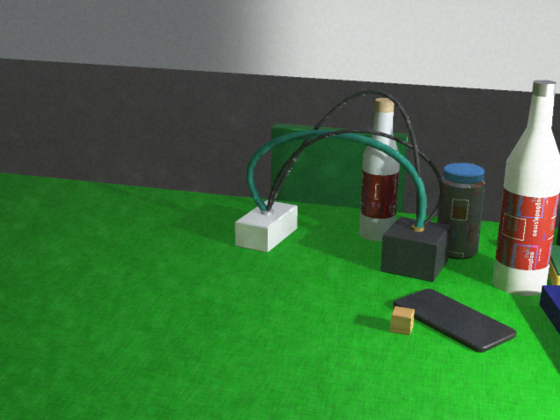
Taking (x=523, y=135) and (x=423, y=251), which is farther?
(x=423, y=251)

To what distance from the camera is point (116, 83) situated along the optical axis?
5547 mm

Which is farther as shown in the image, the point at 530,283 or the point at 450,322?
the point at 530,283

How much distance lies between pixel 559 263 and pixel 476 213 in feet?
0.47

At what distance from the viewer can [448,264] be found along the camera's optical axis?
4.133ft

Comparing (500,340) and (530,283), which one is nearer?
(500,340)

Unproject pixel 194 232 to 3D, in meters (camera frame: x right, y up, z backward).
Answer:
(-0.144, -0.038, -1.372)

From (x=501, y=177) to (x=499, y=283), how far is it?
2.66 metres

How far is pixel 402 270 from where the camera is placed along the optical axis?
47.81 inches

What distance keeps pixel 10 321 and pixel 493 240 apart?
0.77 m

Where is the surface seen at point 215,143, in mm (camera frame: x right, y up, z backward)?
(-334, 347, -4207)

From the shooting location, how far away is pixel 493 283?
47.05 inches

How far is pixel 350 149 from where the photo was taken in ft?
10.40

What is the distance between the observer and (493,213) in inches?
129.43

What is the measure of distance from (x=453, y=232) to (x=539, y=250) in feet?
0.51

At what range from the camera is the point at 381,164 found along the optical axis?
4.255 ft

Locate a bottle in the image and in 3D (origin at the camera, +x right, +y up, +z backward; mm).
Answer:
[379, 178], at (160, 50, -1306)

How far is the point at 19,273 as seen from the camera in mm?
1213
